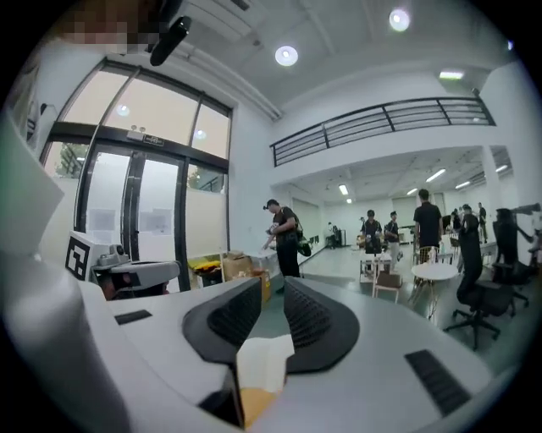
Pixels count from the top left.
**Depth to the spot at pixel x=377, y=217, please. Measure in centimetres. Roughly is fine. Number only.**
567

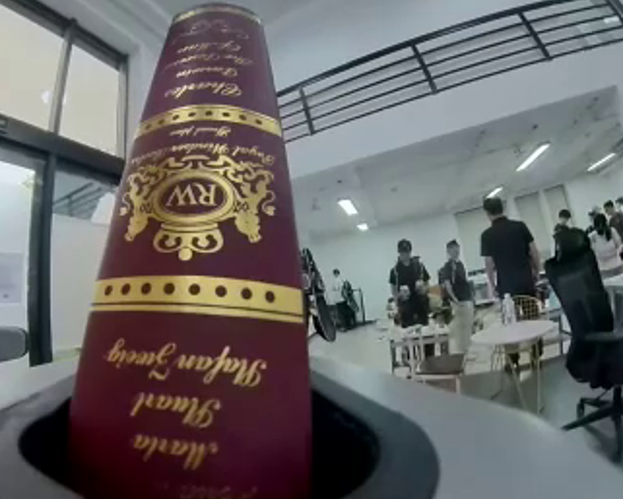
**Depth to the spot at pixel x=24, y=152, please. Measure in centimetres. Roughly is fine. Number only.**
162

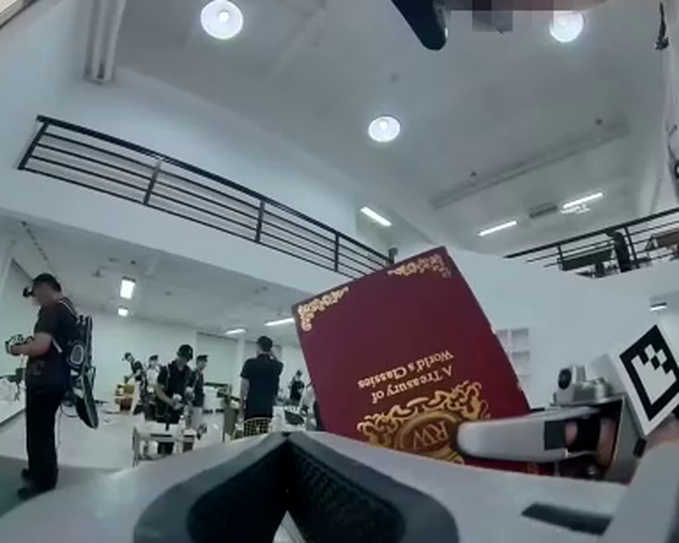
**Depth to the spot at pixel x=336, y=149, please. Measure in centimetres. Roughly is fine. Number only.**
548

